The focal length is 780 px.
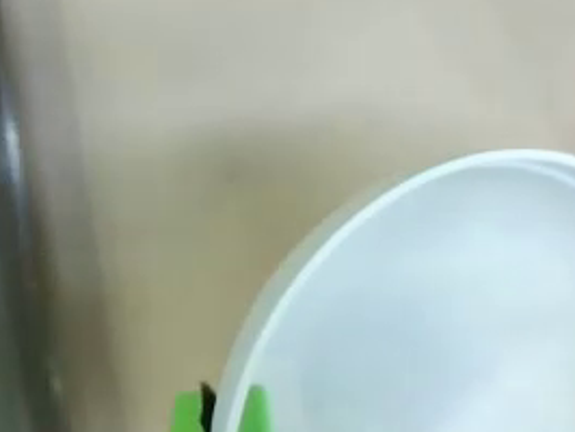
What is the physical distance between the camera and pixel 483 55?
30.5 cm

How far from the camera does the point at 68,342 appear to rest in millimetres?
285

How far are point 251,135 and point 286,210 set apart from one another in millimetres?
32

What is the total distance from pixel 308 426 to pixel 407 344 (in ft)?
0.085

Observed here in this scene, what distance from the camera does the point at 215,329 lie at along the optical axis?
0.299 metres

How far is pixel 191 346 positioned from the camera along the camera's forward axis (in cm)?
29.8

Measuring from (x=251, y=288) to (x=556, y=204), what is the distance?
0.163 m

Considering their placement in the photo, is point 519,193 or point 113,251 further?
point 113,251

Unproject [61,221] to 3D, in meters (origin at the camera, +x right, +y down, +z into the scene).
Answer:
(-0.081, 0.003, 0.274)

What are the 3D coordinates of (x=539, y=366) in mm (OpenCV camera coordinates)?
(56, 34, 167)

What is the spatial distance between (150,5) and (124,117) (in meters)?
0.041

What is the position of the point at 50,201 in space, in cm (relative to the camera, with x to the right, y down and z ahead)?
(-8.4, -0.4, 27.1)

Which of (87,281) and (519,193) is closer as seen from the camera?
(519,193)

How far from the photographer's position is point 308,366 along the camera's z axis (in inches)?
6.04

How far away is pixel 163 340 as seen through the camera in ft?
0.967

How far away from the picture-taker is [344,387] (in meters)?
0.158

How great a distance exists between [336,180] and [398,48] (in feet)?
0.183

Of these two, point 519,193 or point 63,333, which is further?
point 63,333

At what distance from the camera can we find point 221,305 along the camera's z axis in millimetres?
298

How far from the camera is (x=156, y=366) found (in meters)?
0.296
